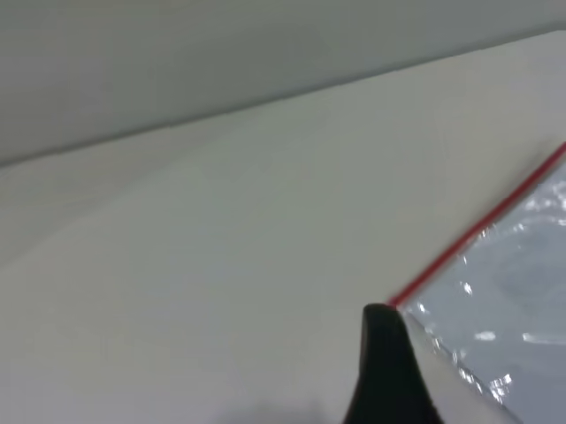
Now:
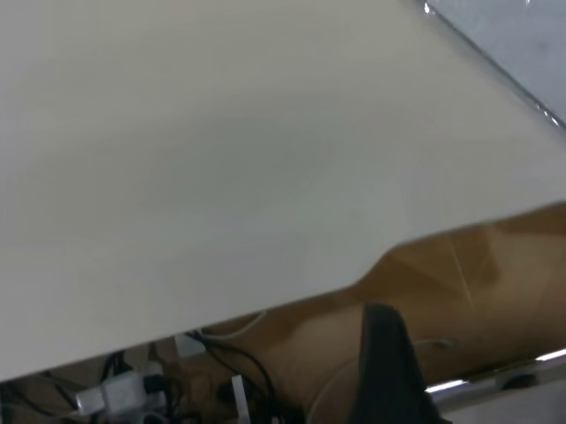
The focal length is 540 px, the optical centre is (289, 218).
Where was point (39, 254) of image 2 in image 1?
out of view
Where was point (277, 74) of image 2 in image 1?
[309, 398]
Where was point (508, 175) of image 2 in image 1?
out of view
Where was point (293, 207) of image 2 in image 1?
out of view
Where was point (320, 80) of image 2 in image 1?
[343, 403]
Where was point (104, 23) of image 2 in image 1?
[178, 355]
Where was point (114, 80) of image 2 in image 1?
[185, 405]
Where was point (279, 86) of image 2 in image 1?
[311, 408]
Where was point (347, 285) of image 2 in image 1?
out of view
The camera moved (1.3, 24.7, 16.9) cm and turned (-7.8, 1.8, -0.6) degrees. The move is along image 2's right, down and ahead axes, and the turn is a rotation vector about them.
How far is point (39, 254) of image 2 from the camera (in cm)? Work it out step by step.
Match in image 1: out of view, so can't triangulate
Estimated depth ≈ 44.2 cm
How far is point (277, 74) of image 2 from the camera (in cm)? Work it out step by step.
Match in image 1: (309, 398)
Lens distortion: small
Corrected for the turn = (309, 398) rotated by (7.8, -1.8, 0.6) degrees = (290, 319)
Disparity in y = 319 - 74 = 245 px
Pixels from centre = 319 - 218 = 101 px
Depth = (focal length · move down - pixels from centre · move ahead) / disparity = (540 · 24.7 - 101 · 16.9) / 245 = (13338 - 1706.9) / 245 = 11631.1 / 245 = 47.5 cm
